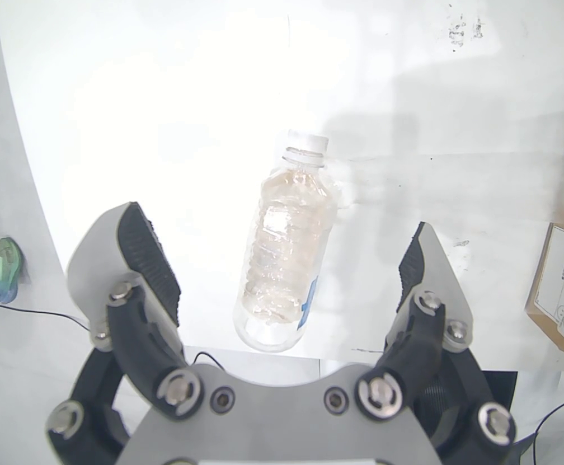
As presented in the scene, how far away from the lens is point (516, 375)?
59.1cm

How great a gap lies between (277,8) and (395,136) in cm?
13.4

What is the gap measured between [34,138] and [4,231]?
126.6 cm

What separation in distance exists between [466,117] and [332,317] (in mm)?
220

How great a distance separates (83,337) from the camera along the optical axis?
126.4cm

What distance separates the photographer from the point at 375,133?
21.0 centimetres

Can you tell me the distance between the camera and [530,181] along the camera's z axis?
0.205m

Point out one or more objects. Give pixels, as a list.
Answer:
- bottle (281, 277)

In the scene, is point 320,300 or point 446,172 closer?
point 446,172

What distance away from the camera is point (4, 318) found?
131.2cm

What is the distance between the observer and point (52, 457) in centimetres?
184.8

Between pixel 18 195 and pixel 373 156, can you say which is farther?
pixel 18 195

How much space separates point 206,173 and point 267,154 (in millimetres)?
61

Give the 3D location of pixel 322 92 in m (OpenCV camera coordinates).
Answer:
(0.032, -0.111, 0.204)

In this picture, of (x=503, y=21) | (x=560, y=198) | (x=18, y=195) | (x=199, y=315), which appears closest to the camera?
(x=503, y=21)

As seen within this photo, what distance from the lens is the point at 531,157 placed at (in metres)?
0.198

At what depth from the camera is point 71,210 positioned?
0.929 feet

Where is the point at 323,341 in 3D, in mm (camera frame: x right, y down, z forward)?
(46, 119, 301)
